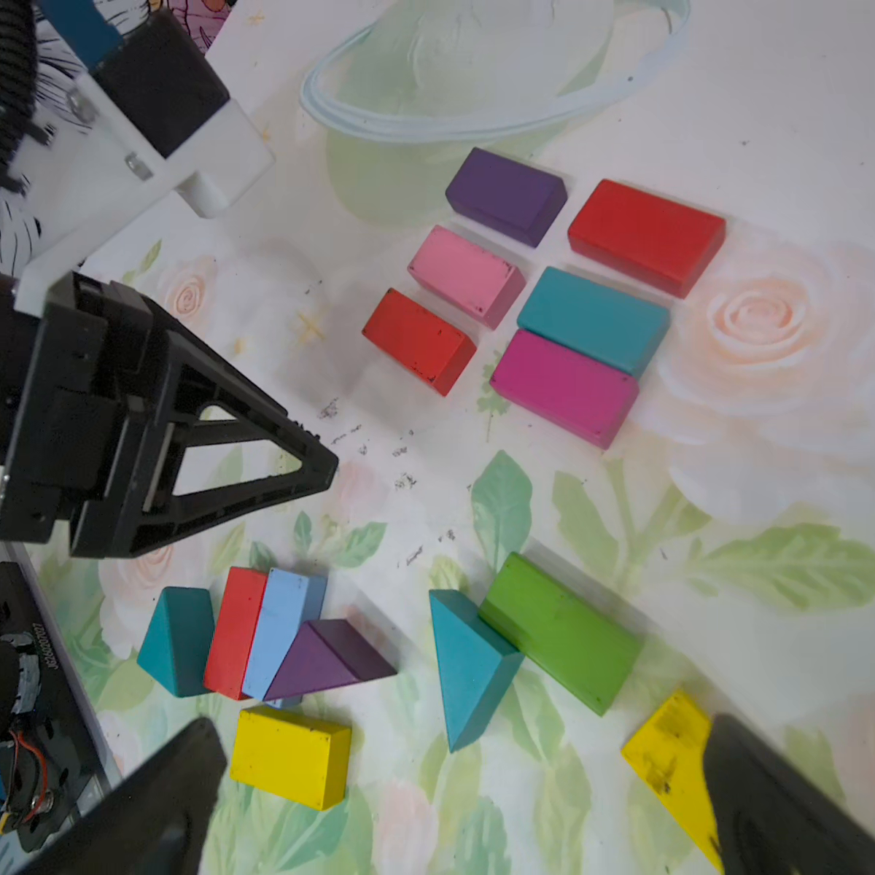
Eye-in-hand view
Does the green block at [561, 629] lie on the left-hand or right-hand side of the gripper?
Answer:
Right for the green block at [561, 629].
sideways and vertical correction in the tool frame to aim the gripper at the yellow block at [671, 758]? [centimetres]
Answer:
The alignment correction needed for the yellow block at [671, 758] in the gripper frame is 7.0 centimetres right and 7.1 centimetres down.
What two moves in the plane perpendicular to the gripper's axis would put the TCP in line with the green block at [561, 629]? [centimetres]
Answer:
The sideways and vertical offset from the gripper's axis to the green block at [561, 629] is 3.8 centimetres right and 5.4 centimetres down.
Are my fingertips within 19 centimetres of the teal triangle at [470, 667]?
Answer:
yes
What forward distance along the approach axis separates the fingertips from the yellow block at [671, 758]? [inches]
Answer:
1.7 inches in the pointing direction.
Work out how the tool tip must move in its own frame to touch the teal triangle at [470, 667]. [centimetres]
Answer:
Move 0.3 centimetres right, 6.4 centimetres down and 7.2 centimetres forward.
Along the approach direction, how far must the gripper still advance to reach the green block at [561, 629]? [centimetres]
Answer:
Approx. 8.1 centimetres.
